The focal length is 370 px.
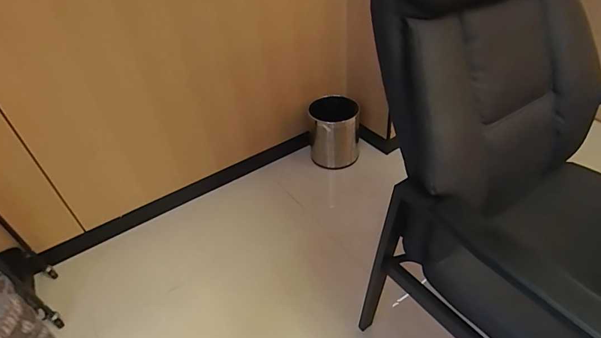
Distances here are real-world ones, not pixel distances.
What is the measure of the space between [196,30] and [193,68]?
0.143m

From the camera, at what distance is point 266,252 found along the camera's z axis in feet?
4.745

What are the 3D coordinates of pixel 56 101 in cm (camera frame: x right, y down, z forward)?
(-77.2, -21.2, 119.2)

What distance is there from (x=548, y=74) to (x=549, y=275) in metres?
0.452

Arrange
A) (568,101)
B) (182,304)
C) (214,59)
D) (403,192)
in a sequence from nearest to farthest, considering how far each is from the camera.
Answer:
(403,192) → (568,101) → (182,304) → (214,59)

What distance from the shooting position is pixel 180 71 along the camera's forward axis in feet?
4.662

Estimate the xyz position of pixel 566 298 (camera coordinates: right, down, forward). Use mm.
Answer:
(313, 153, 423)

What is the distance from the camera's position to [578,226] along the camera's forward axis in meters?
0.733

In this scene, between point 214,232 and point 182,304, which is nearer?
point 182,304

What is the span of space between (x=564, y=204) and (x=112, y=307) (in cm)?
137.0

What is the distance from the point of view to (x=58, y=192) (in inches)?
50.25

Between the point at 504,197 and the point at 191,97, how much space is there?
117.7 centimetres

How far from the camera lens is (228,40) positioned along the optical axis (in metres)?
1.450

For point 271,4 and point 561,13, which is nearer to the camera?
point 561,13

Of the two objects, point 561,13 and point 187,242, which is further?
point 187,242

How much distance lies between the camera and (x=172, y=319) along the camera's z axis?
1.292 metres

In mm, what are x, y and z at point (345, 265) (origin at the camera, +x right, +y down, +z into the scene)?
(156, 335, 1265)

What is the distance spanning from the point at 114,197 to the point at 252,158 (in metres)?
0.570

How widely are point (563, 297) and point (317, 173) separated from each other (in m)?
1.415

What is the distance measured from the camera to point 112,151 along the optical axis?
1.352 metres

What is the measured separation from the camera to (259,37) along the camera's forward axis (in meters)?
1.522

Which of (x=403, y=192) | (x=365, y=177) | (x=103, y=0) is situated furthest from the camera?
(x=365, y=177)

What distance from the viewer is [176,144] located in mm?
1517
